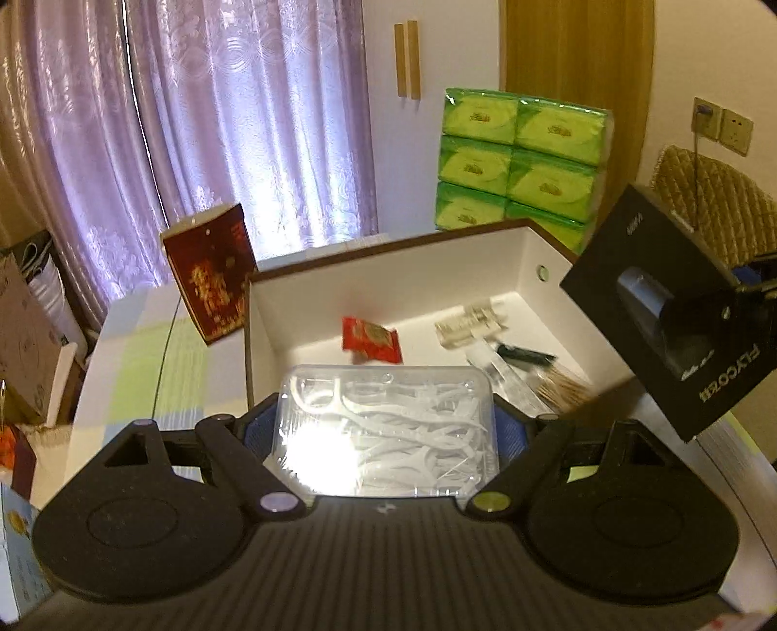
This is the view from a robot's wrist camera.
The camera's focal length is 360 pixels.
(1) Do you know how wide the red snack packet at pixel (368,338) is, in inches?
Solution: ~1.5 in
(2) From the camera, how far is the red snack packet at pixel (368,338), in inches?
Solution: ~15.5 in
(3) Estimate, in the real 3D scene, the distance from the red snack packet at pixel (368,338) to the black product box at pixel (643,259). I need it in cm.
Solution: ~29.1 cm
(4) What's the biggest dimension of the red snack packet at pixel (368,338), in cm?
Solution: ~7.0 cm
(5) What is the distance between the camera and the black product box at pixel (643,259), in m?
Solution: ~0.150 m
